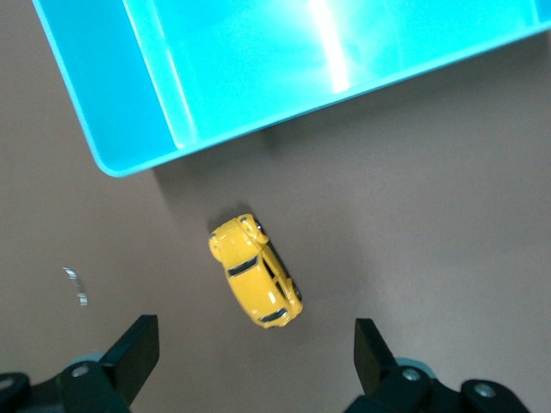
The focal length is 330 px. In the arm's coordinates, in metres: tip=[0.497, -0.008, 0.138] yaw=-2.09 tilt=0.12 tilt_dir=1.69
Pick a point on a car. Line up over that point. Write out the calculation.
Car: at (256, 282)
Going straight down, the gripper lands at: (282, 253)
Error right in the picture ≈ -0.019 m
Error up in the picture ≈ -0.015 m
Picture right, in the arm's axes = (cos(yaw), sin(yaw)) = (cos(-2.09), sin(-2.09)) = (-0.496, -0.868)
Picture up, in the arm's axes = (-sin(yaw), cos(yaw)) = (0.868, -0.496)
Move = error right * picture right + error up * picture up = -0.019 * (-0.496, -0.868) + (-0.015) * (0.868, -0.496) = (-0.004, 0.024) m
Target = tip + move = (0.497, -0.008) + (-0.004, 0.024) = (0.493, 0.016) m
Length of the move = sqrt((-0.004)^2 + 0.024^2) = 0.024 m
Lined up before the move (within 0.02 m)? 0.024 >= 0.02, so no
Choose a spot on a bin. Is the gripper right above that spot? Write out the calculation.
Bin: at (130, 95)
Going straight down, the gripper lands at: (282, 253)
Error right in the picture ≈ -0.107 m
Error up in the picture ≈ 0.136 m
Picture right, in the arm's axes = (cos(yaw), sin(yaw)) = (cos(-2.09), sin(-2.09)) = (-0.496, -0.868)
Picture up, in the arm's axes = (-sin(yaw), cos(yaw)) = (0.868, -0.496)
Move = error right * picture right + error up * picture up = -0.107 * (-0.496, -0.868) + 0.136 * (0.868, -0.496) = (0.171, 0.025) m
Target = tip + move = (0.497, -0.008) + (0.171, 0.025) = (0.668, 0.017) m
Length of the move = sqrt(0.171^2 + 0.025^2) = 0.173 m
Lined up (within 0.02 m)? 0.173 >= 0.02, so no
